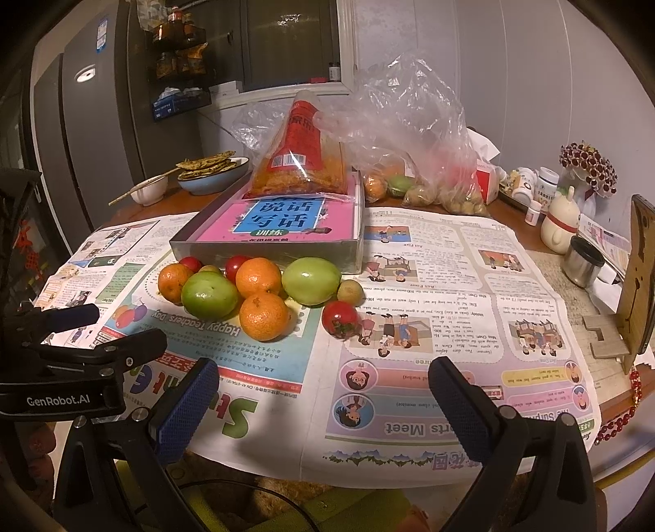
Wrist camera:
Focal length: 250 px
<question>depth of the point at 260,188
[cm]</question>
<answer>Somewhere near 40.1 cm.</answer>
<question>I want to know how far the point at 330,386 is from the camera. [cm]</question>
<answer>16.5 cm from the camera.</answer>
<question>what depth is the point at 433,174 at
[cm]</question>
<answer>It's 34.6 cm away.</answer>
